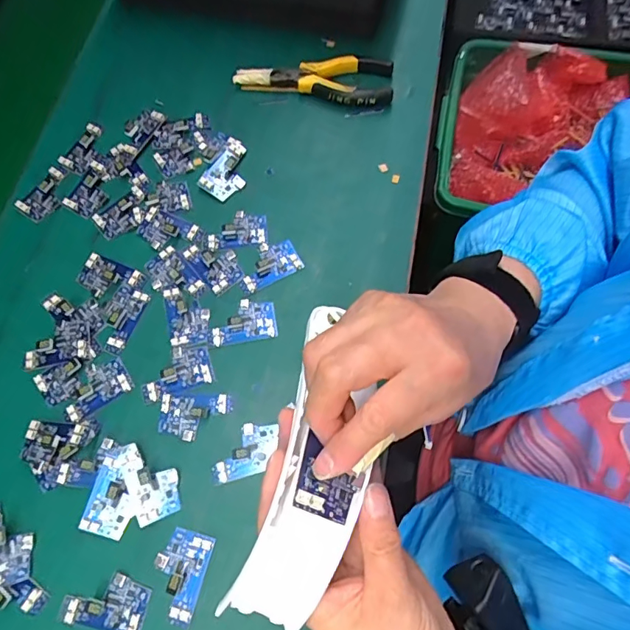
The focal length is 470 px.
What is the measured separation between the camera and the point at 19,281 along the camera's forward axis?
0.423 m

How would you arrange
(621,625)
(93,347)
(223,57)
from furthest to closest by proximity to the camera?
(223,57)
(93,347)
(621,625)

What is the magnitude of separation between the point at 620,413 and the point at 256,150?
0.376 metres

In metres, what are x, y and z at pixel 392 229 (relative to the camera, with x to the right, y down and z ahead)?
(0.071, -0.079, 0.437)

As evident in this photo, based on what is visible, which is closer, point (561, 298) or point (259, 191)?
point (561, 298)

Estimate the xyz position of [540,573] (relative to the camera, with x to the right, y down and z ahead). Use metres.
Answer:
(0.115, 0.132, 0.245)

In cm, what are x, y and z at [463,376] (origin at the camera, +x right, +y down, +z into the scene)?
(7.0, 2.9, 22.3)

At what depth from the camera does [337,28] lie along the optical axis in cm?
49.1

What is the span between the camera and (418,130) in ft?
1.573

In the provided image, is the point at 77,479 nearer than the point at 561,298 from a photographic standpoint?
No

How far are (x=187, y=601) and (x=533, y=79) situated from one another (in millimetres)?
783

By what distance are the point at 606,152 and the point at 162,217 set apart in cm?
37.0

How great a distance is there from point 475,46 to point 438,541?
0.694 meters

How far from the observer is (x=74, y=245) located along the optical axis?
1.435 feet

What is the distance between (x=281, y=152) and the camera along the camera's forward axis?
467mm

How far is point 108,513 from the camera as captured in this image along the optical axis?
0.350 metres

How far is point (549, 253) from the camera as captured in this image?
310mm

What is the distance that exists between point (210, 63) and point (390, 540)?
49.4 cm

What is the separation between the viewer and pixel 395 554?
0.238 meters

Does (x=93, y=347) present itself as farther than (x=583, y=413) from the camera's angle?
Yes

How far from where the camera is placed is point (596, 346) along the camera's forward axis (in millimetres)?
247

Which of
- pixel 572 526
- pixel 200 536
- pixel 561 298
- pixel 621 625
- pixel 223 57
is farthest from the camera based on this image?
pixel 223 57

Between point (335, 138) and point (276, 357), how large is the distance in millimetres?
231
